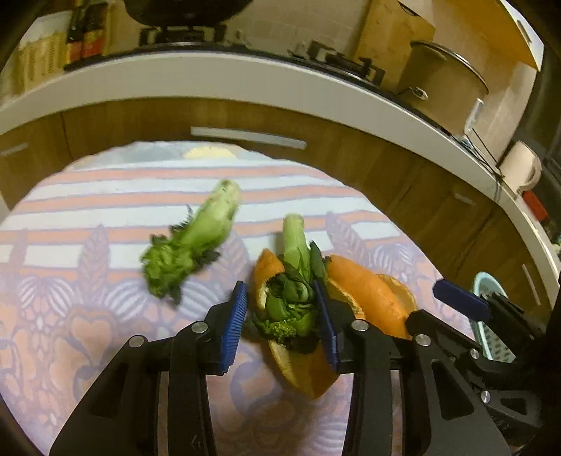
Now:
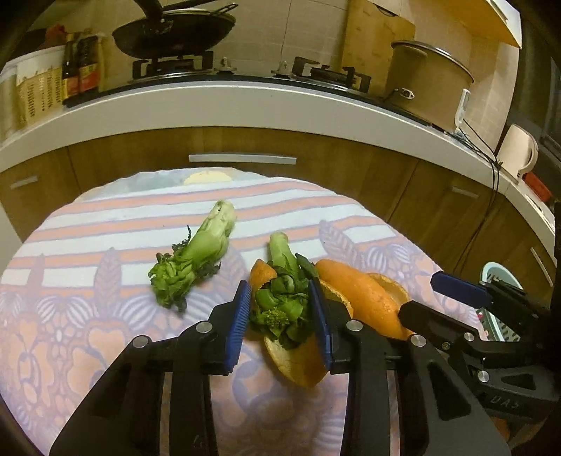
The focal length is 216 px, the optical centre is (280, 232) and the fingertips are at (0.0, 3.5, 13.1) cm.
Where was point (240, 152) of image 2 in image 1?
[245, 130]
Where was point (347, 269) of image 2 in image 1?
[357, 268]
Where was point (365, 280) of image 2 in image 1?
[376, 283]
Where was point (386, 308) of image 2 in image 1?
[396, 314]
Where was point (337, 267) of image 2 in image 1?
[347, 265]
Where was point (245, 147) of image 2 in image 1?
[251, 125]
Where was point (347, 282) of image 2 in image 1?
[357, 283]
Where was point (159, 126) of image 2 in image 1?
[162, 94]
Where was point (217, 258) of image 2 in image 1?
[218, 244]
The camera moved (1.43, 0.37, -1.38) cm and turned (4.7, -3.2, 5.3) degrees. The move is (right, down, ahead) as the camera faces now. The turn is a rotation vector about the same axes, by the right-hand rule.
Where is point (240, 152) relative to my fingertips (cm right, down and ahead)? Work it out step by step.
Match in image 1: (245, 130)
Lens distortion: too large to triangulate
Depth ~ 27.1 cm
Right of the camera ~ -5.4 cm
Down from the camera ~ -10.7 cm
From the fingertips = (right, down, depth) - fingertips = (-5.4, -10.7, 27.1) - (0.0, 3.5, 13.1) = (-5.4, -14.2, 14.0) cm
If I closed now, would that point be between the fingertips? no
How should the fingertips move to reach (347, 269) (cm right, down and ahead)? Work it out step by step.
Match in image 1: (357, 268)
Lens distortion: small
Corrected for the turn = (357, 268) rotated by (-4.7, 3.2, -5.3) degrees = (376, 279)
Parallax in x = 376 - 347 = 29 px
Pixels from centre = 376 - 280 = 96 px
Depth = (focal length * move right - pixels from centre * move ahead) / parallax = (216 * 1.43 - 96 * (-1.38)) / 29 = (308.88 - (-132.48)) / 29 = 441.36 / 29 = 15.2 cm
Right of the camera ~ 4.9 cm
Down from the camera ~ 2.7 cm
From the fingertips = (right, down, depth) - fingertips = (4.9, 2.7, 15.2) - (0.0, 3.5, 13.1) = (4.9, -0.8, 2.1) cm
If I closed now, would that point be between the fingertips? no
